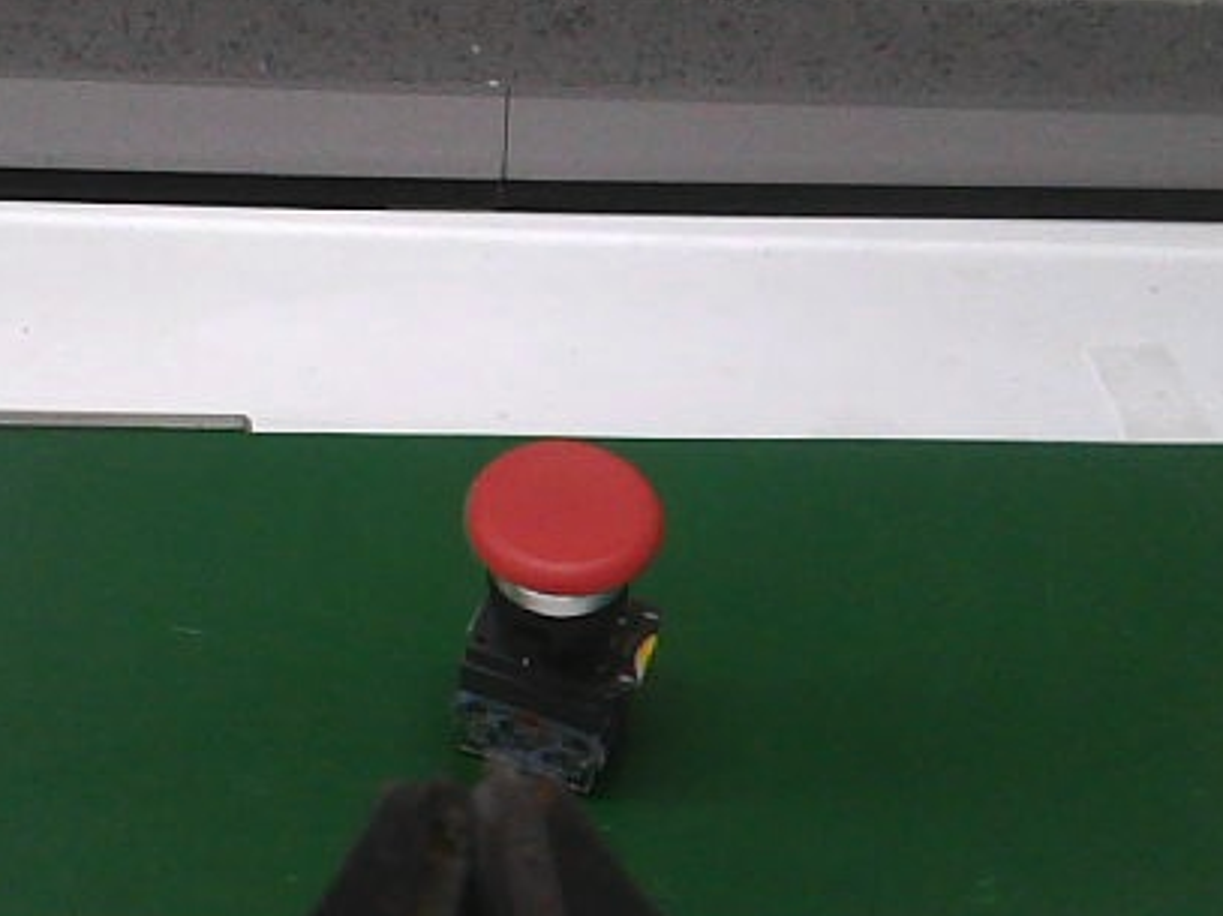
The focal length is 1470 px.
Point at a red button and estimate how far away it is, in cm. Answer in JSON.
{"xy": [563, 515], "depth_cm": 28.4}
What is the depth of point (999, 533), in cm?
38.2
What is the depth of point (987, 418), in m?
0.512
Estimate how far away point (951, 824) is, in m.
0.323
